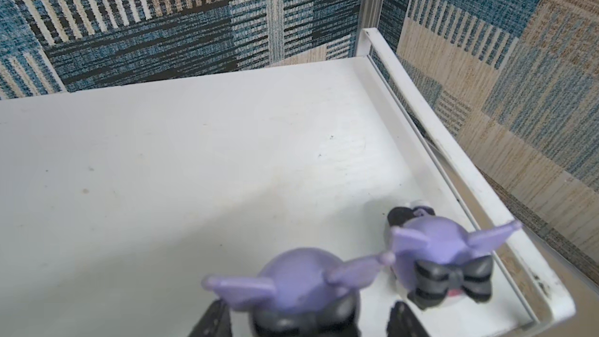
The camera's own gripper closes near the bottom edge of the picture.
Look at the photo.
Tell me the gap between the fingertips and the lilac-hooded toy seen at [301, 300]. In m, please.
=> 0.007
